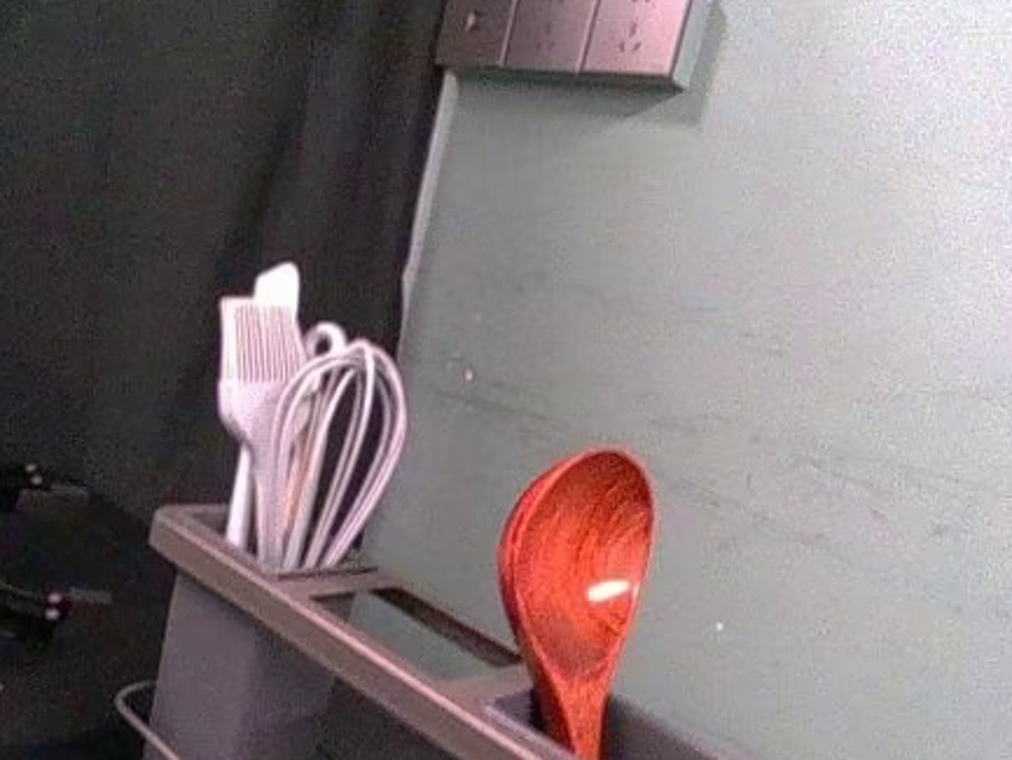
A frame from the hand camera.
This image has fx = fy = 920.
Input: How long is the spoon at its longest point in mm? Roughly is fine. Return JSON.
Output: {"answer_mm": 75}
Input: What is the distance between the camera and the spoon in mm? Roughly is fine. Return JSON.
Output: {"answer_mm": 275}
